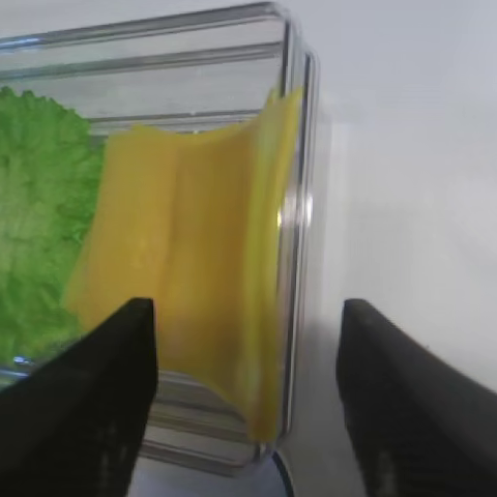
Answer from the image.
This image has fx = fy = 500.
How much approach distance remains between the fingertips and the cheese slice? Roughly is fine. 3 inches
hmm, the cheese slice... left of my hand or right? left
